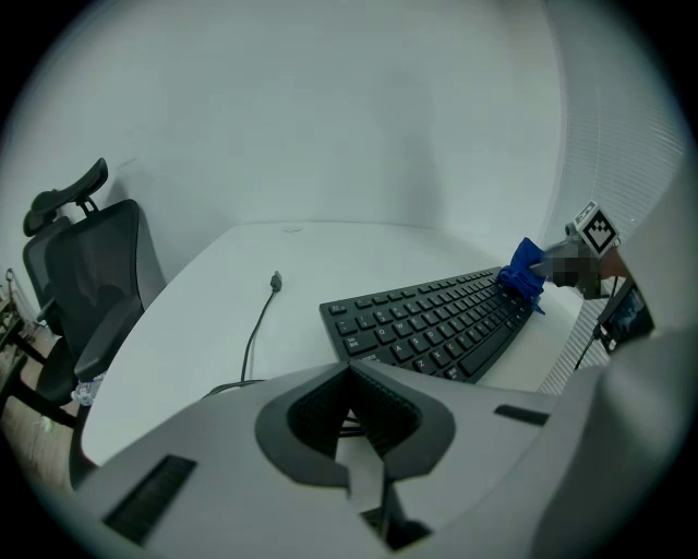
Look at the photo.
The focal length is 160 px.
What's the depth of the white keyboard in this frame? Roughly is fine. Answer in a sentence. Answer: This image doesn't seem to have a white keyboard in it.
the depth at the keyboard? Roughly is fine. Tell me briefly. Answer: 148 mm, roughly.
